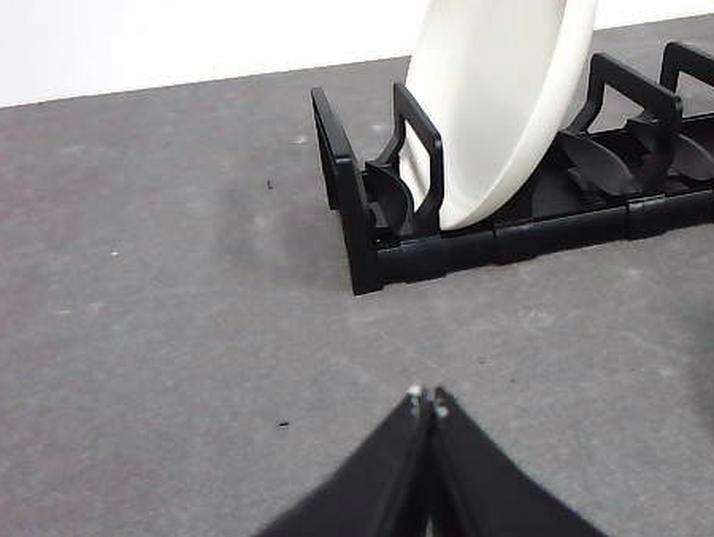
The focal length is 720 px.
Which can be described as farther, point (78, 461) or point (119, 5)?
point (119, 5)

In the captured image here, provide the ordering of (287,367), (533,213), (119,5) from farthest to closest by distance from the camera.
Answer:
1. (119,5)
2. (533,213)
3. (287,367)

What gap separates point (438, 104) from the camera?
0.448m

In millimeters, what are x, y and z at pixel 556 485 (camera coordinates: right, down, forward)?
(74, 81, 264)

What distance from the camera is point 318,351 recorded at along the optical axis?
1.141 ft

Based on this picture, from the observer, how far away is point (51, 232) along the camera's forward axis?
1.594ft

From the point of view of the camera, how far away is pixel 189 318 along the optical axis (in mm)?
384

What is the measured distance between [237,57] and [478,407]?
0.530 m

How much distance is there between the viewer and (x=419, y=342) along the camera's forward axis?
0.344 m

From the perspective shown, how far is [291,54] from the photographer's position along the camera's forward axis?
28.87 inches

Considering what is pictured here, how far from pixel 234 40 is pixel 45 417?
48.2cm

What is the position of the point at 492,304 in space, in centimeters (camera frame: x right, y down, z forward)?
(6.9, 1.8, 36.3)

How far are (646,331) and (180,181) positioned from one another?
343mm

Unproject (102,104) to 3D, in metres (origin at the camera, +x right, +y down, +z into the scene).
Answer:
(-0.235, -0.153, 0.700)

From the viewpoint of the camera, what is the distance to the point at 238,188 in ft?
1.683

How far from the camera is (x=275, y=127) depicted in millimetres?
603

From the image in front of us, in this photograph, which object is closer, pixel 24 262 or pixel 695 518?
pixel 695 518

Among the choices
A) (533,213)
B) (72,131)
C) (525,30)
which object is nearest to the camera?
(525,30)

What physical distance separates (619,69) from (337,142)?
0.629 ft

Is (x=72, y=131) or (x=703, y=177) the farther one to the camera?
(x=72, y=131)

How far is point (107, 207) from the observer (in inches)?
19.98

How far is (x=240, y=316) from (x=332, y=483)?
29.1cm

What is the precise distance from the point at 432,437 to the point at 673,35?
0.761 m
